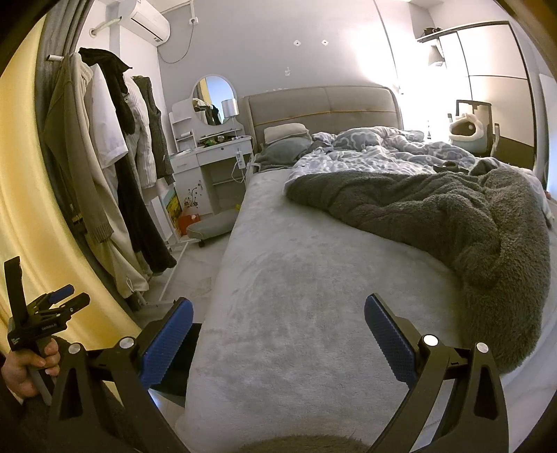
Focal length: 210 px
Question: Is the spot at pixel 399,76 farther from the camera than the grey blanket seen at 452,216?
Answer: yep

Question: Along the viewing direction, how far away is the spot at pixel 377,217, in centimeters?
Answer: approx. 43.4 centimeters

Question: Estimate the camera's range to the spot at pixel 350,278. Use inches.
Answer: approx. 13.6 inches

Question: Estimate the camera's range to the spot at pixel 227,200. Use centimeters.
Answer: approx. 202.2 centimeters

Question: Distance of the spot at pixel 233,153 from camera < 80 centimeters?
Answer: nope

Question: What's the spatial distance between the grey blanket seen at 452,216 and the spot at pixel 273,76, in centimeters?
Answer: approx. 203.5 centimeters

